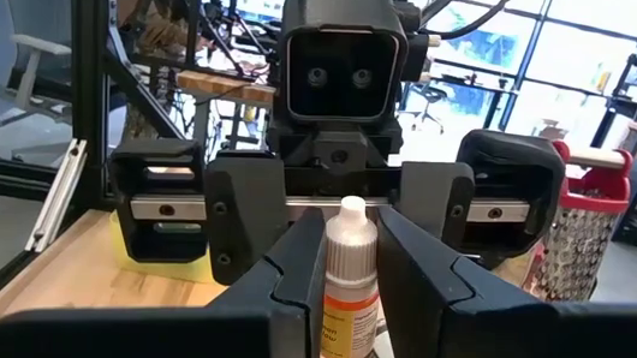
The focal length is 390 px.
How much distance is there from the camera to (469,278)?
0.219 feet

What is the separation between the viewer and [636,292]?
7.953 feet

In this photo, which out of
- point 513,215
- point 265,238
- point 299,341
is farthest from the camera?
point 513,215

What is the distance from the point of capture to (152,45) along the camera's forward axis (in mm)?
1544

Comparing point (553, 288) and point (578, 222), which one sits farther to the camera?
point (553, 288)

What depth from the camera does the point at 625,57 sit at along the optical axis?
3810 millimetres

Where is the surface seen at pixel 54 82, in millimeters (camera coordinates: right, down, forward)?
(-1303, -478, 1896)

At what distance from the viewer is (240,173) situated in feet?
0.450

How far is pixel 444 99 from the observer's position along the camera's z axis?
4335 mm

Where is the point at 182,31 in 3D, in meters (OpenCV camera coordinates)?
(-0.559, -0.603, 1.570)

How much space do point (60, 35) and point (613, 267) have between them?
11.937ft

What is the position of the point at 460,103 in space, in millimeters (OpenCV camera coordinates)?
(1599, -846, 4342)

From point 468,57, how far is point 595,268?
4.108 m

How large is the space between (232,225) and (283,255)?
0.230ft

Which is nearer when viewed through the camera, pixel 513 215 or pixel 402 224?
pixel 402 224

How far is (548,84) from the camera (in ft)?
13.276

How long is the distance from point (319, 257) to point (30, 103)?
237.7 centimetres

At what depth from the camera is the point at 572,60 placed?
3.911 m

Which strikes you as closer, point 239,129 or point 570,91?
point 239,129

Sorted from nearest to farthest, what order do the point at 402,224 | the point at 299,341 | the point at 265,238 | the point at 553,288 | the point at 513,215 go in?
1. the point at 299,341
2. the point at 402,224
3. the point at 265,238
4. the point at 513,215
5. the point at 553,288

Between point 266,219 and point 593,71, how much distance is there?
4839mm

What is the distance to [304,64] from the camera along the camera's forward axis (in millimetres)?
152

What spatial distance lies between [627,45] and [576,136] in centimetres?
99.4
